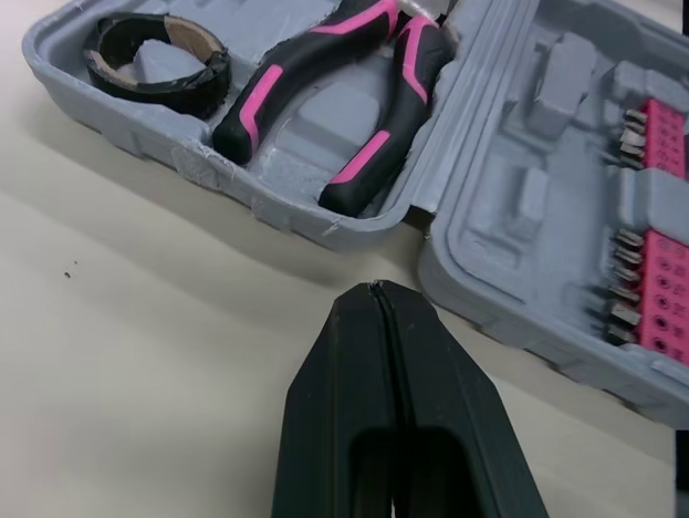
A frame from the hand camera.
Q: Point column 257, row 279 from point column 677, row 277, distance, in cm? Answer in a sentence.
A: That's roughly 12.9 cm.
Q: Point column 546, row 458 from point column 663, row 386, distance, in cm? Answer in a sentence.
A: That's roughly 3.5 cm.
Q: Point column 400, row 289 from point column 222, row 44, distance, in cm? Answer in a sentence.
A: That's roughly 10.9 cm.
Q: Camera-to-point column 222, row 44 range, in cm? Answer in a sentence.
A: Point column 222, row 44 sits about 14.4 cm away.
Q: What distance is point column 546, row 458 from the camera at, in cm? Answer in a sentence.
A: I'd estimate 11.6 cm.
Q: please estimate depth for point column 400, row 289
(Unit: cm) Tell me briefly.
A: Estimated at 8.8 cm.
Q: Tell me the distance between the camera and point column 663, row 386. (Unit: cm) Tell me briefly.
A: About 11.1 cm from the camera.
